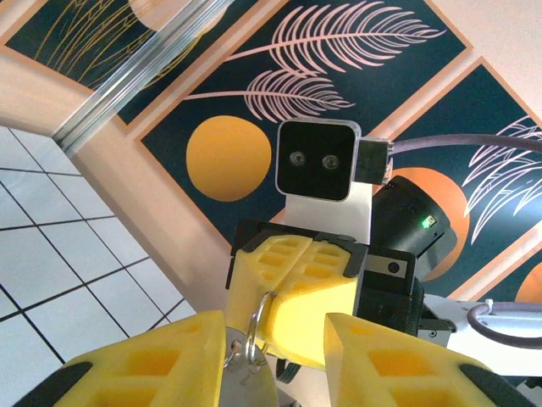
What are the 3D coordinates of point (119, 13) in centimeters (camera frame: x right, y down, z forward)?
(-25.2, -32.2, 55.9)

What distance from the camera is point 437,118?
0.657 metres

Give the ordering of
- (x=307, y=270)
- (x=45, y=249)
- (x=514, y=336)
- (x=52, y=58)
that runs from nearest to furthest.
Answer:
1. (x=307, y=270)
2. (x=514, y=336)
3. (x=45, y=249)
4. (x=52, y=58)

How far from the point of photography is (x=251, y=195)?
69.5 centimetres

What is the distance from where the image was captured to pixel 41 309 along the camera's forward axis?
1.149 feet

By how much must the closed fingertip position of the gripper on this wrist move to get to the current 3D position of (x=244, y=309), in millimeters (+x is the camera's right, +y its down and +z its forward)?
(-11, 4, 28)

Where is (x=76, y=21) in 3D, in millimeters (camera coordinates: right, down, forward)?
(-298, -283, 512)

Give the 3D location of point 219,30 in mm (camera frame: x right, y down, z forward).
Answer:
(-102, -360, 685)

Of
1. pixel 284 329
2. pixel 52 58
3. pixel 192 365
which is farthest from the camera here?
pixel 52 58

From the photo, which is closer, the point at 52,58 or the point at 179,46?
the point at 52,58

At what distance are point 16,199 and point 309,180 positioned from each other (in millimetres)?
434

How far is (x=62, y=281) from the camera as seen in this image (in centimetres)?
40.2

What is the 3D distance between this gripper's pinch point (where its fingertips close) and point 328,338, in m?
0.016

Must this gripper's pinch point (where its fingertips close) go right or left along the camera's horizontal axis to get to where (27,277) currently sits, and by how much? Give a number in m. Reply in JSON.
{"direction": "left", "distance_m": 0.267}

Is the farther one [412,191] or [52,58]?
[52,58]

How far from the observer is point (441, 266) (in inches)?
26.31

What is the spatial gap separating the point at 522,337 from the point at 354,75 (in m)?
0.541

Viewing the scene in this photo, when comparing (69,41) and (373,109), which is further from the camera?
(373,109)

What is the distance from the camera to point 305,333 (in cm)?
11.4

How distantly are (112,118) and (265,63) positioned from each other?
0.345 meters

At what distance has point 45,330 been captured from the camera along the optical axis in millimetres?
336

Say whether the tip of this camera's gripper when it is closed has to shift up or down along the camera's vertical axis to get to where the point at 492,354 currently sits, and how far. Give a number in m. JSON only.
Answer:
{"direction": "down", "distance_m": 0.092}

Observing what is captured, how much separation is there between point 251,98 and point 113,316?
47.3cm

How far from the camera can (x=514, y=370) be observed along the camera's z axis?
0.950 ft

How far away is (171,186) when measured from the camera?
707mm

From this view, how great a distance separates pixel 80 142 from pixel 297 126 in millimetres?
683

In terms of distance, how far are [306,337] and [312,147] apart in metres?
0.102
